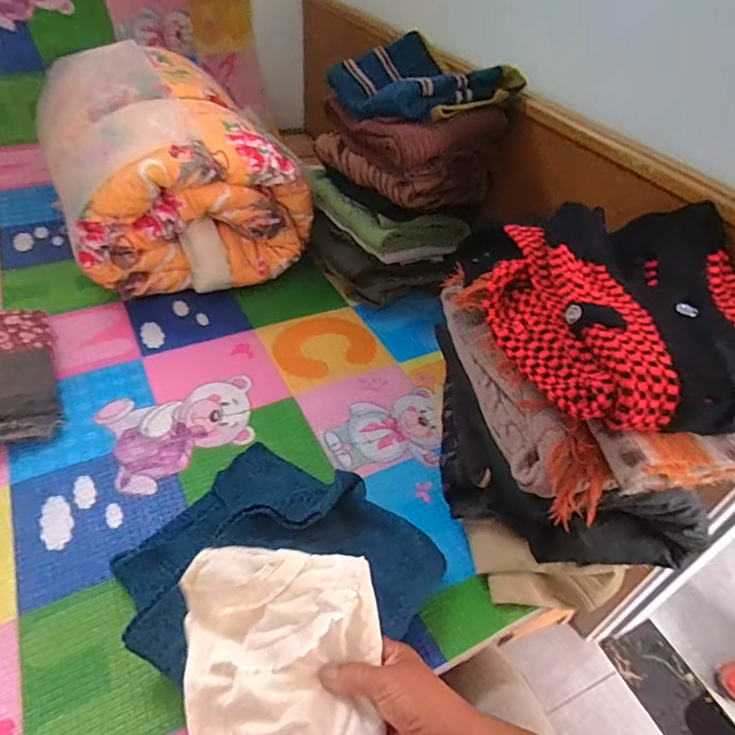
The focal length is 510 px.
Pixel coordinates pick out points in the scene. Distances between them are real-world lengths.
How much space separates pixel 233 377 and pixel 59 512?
1.035ft

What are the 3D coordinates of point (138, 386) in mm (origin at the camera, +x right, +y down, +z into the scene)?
(-373, 32, 835)

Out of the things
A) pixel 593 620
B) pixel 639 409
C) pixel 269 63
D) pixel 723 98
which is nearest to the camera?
pixel 639 409

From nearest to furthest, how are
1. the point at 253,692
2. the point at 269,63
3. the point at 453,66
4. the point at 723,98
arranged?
1. the point at 253,692
2. the point at 723,98
3. the point at 453,66
4. the point at 269,63

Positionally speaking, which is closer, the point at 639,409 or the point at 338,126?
the point at 639,409

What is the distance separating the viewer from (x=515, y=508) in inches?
25.07

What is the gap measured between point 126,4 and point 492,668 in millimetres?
1792

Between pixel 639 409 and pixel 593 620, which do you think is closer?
pixel 639 409

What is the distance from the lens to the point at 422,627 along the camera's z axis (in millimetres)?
577

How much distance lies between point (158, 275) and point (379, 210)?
0.445 metres

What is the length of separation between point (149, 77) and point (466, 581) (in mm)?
1126

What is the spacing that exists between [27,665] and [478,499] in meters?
0.524

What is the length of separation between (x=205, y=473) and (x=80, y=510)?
160mm

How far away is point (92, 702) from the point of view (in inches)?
20.22

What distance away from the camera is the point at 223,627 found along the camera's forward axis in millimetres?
437

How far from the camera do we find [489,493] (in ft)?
2.132

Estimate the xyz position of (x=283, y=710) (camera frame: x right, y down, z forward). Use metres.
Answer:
(-0.065, 0.265, 0.395)

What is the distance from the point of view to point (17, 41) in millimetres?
1377

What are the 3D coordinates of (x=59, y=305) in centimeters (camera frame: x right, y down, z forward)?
(-61.1, -12.3, 101.7)

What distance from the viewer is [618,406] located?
45.6cm

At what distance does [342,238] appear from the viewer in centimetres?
106.7

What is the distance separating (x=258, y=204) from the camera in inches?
39.16

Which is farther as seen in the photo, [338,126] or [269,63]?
[269,63]
